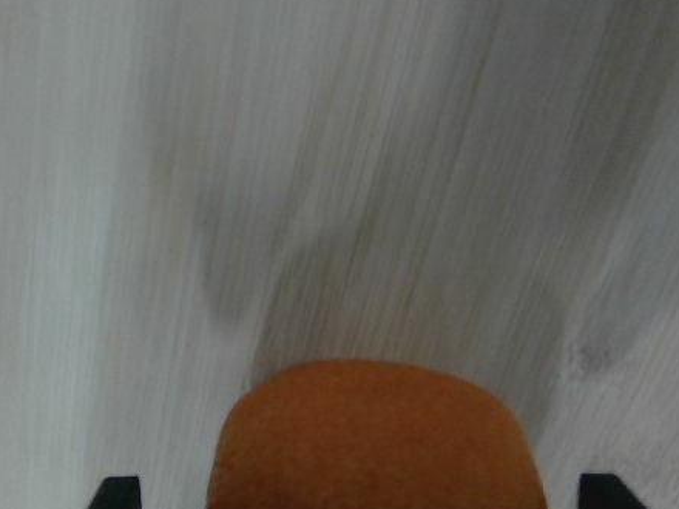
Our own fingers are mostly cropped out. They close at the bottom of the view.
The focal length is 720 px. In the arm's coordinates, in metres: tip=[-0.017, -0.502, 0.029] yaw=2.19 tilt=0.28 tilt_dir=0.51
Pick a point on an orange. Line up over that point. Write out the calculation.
Orange: at (377, 483)
Spot straight below the gripper: (348, 422)
Error right in the picture ≈ 0.004 m
Error up in the picture ≈ 0.026 m, ignoring height (the point only appears below the landing spot because of the viewpoint)
Picture right, in the arm's axes = (cos(yaw), sin(yaw)) = (cos(2.19), sin(2.19)) = (-0.580, 0.814)
Picture up, in the arm's axes = (-sin(yaw), cos(yaw)) = (-0.814, -0.580)
Move = error right * picture right + error up * picture up = 0.004 * (-0.580, 0.814) + 0.026 * (-0.814, -0.580) = (-0.023, -0.012) m
Goal = tip + move = (-0.017, -0.502) + (-0.023, -0.012) = (-0.040, -0.514) m
Length of the move = sqrt((-0.023)^2 + (-0.012)^2) = 0.026 m
Lined up to begin with (within 0.02 m)? 0.026 >= 0.02, so no
